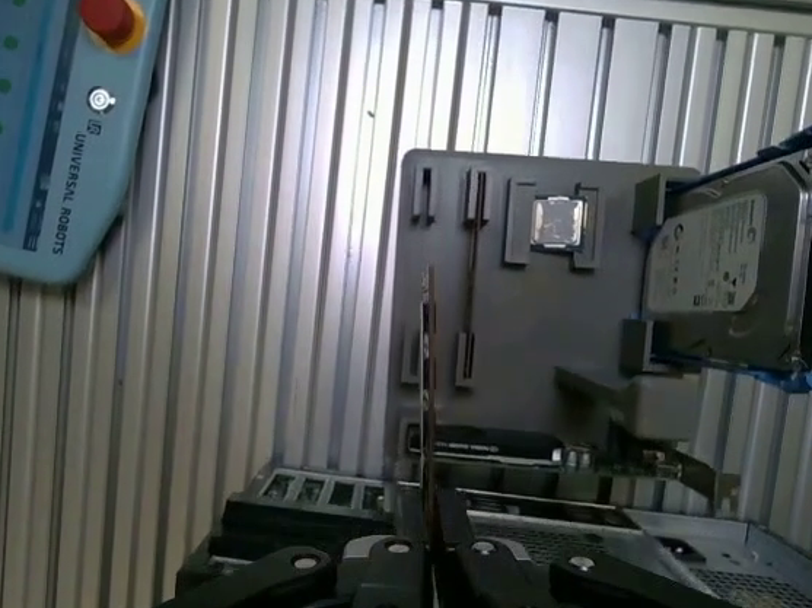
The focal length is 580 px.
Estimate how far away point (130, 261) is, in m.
0.406
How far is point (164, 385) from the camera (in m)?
0.408
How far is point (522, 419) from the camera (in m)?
0.401
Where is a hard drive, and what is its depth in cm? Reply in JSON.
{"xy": [728, 263], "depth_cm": 29.8}
